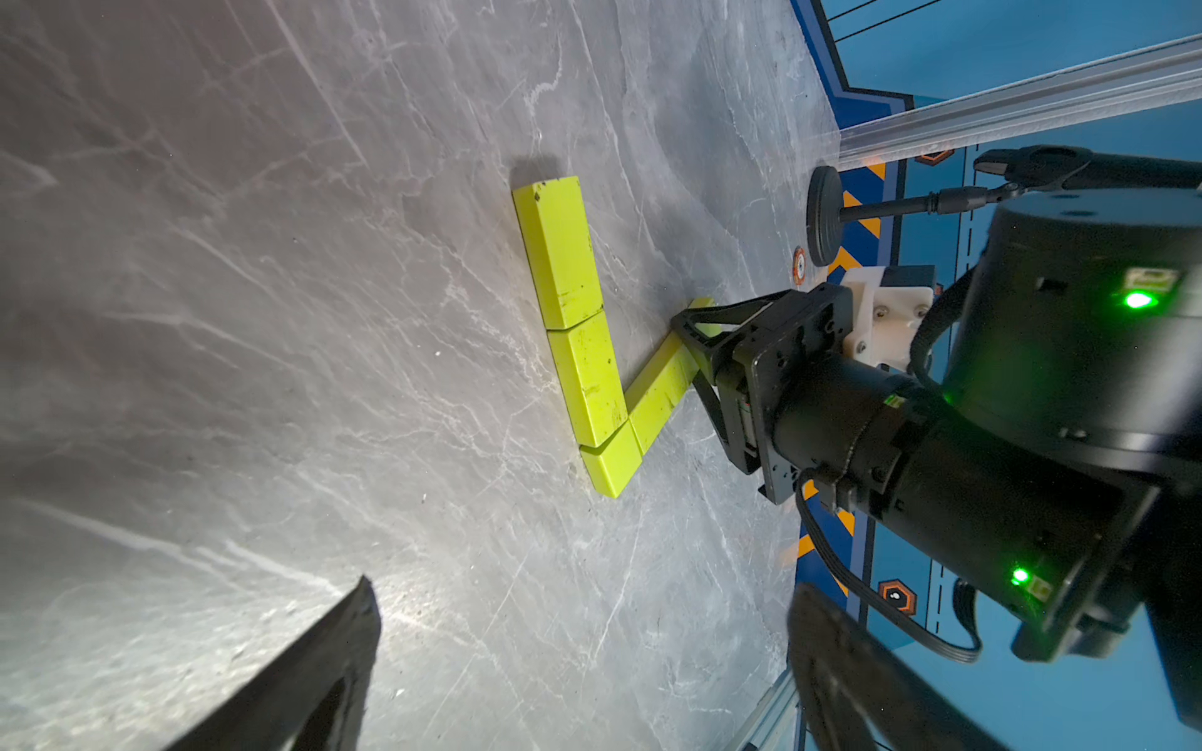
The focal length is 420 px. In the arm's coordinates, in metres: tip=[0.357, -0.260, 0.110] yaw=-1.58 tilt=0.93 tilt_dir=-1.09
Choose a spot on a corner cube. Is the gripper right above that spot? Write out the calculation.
Corner cube: pixel (611, 464)
Spot straight below the gripper: (396, 501)
Gap right in the picture ≈ 0.108 m
Gap up in the picture ≈ -0.009 m (as if seen from straight overhead; perspective puts the point's pixel above the landing spot)
Picture right, in the arm's axes = (cos(yaw), sin(yaw)) = (cos(-1.58), sin(-1.58)) = (-0.009, -1.000)
Picture up, in the arm's axes = (-sin(yaw), cos(yaw)) = (1.000, -0.009)
Move = gap right · picture right + gap up · picture up = 0.108 · (-0.009, -1.000) + (-0.009) · (1.000, -0.009) = (-0.010, -0.108) m
Target = tip + move = (0.357, -0.260) + (-0.010, -0.108) = (0.347, -0.368) m
Length of the move = √((-0.010)² + (-0.108)²) = 0.108 m
Lined up (within 0.02 m)? 0.108 ≥ 0.02, so no
